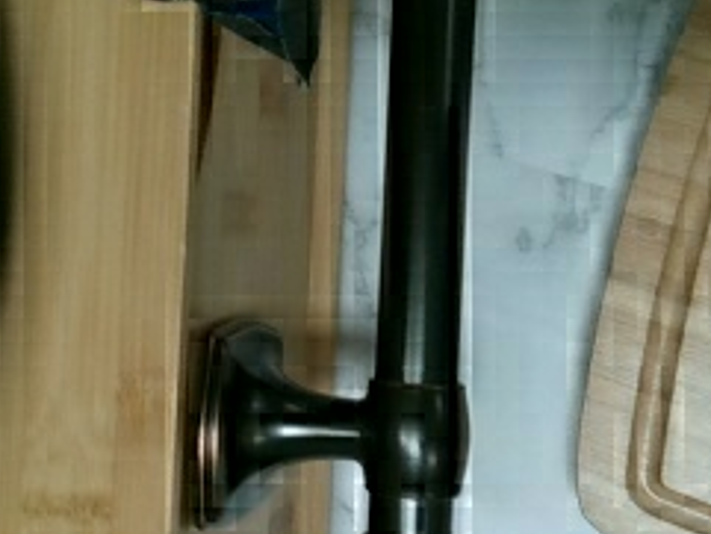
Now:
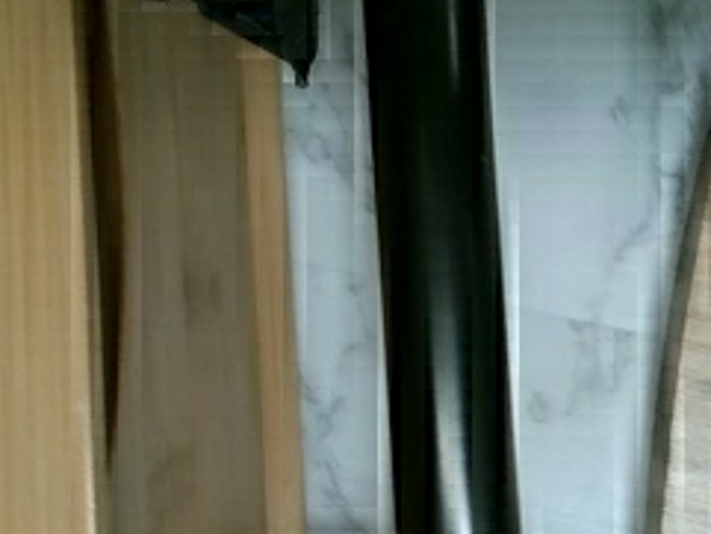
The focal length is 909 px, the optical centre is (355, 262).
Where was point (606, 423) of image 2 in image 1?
[574, 255]
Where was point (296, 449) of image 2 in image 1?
[336, 249]
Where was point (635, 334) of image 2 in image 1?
[606, 189]
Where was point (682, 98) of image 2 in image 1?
[665, 6]
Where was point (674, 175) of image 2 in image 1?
[650, 66]
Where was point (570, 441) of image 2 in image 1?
[545, 266]
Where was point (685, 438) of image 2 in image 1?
[623, 261]
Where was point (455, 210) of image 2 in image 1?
[441, 41]
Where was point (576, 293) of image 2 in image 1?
[563, 154]
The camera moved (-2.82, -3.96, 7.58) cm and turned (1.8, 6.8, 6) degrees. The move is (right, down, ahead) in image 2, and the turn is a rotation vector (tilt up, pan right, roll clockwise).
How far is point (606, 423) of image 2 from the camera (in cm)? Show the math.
Same point in image 1: (574, 255)
Lens distortion: small
With the camera's turn undone = (574, 255) rotated by (-1.8, -6.8, -6) degrees = (462, 267)
Shift in y = 267 - 423 = -156 px
Pixels from centre = 267 - 262 = 5 px
Depth = (focal length · move down - pixels from centre · move ahead) / shift = (909 · (-3.96) - 5 · 7.58) / (-156) = (-3599.64 - 37.9) / (-156) = -3637.54 / (-156) = 23.3 cm
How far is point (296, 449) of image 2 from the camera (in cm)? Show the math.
Same point in image 1: (336, 249)
Lens distortion: small
With the camera's turn undone = (336, 249) rotated by (-1.8, -6.8, -6) degrees = (228, 285)
Shift in y = 285 - 449 = -164 px
Pixels from centre = 285 - 262 = 23 px
Depth = (focal length · move down - pixels from centre · move ahead) / shift = (909 · (-3.96) - 23 · 7.58) / (-164) = (-3599.64 - 174.34) / (-164) = -3773.98 / (-164) = 23.0 cm
